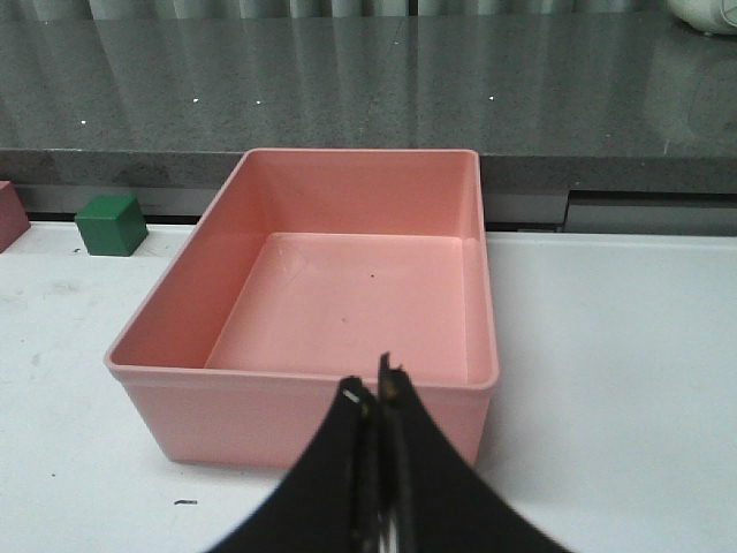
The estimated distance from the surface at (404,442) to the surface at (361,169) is 52.6 cm.
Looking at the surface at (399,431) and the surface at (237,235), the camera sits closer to the surface at (399,431).
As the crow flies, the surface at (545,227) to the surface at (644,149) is 12.7 cm.
